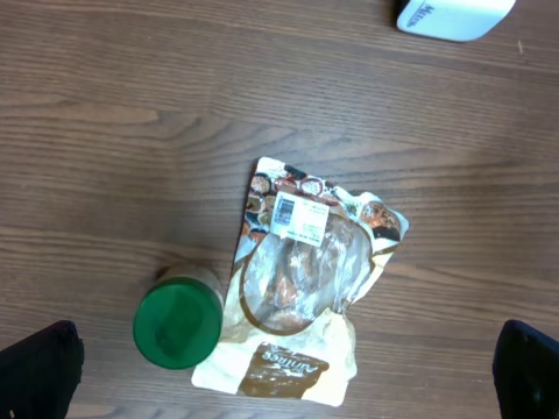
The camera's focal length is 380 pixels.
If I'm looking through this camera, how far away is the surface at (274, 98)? 36.5 centimetres
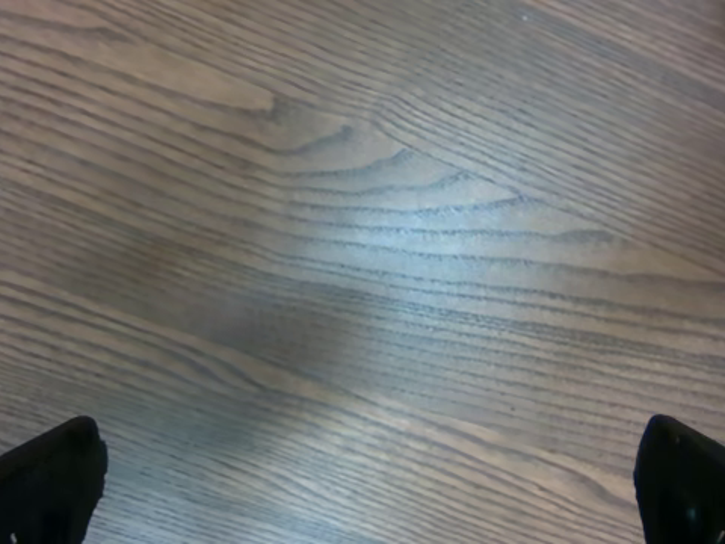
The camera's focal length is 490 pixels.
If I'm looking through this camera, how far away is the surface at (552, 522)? 26.5 centimetres
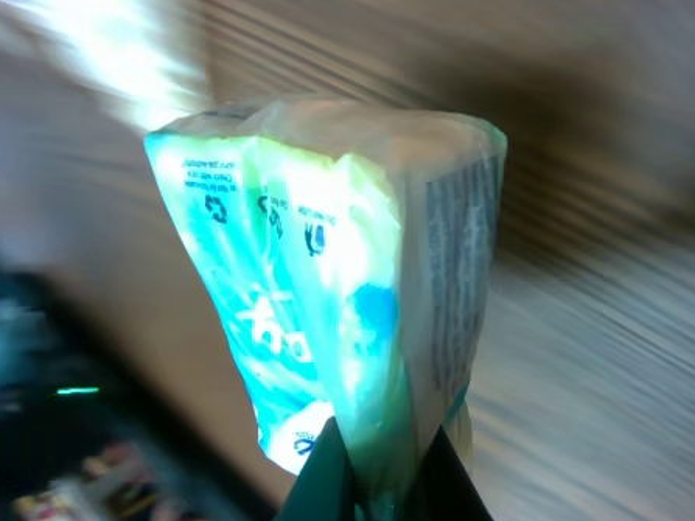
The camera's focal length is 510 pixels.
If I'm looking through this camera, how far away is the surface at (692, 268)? 9.7 centimetres
